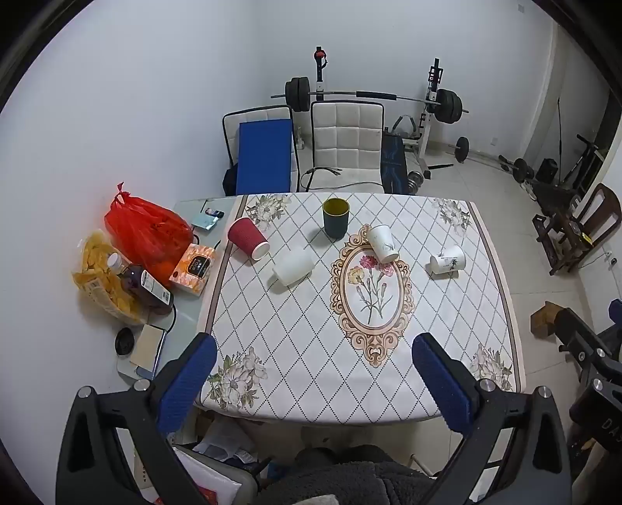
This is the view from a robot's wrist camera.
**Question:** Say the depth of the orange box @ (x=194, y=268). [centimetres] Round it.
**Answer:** 62 centimetres

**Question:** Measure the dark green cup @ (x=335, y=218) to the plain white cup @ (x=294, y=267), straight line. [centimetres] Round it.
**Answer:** 17 centimetres

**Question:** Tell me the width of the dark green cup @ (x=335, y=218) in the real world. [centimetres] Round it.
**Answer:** 7 centimetres

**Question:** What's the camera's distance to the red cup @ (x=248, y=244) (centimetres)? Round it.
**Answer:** 64 centimetres

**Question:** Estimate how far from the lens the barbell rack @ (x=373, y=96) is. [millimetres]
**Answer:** 1592 millimetres

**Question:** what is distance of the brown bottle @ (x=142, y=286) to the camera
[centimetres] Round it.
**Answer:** 48 centimetres

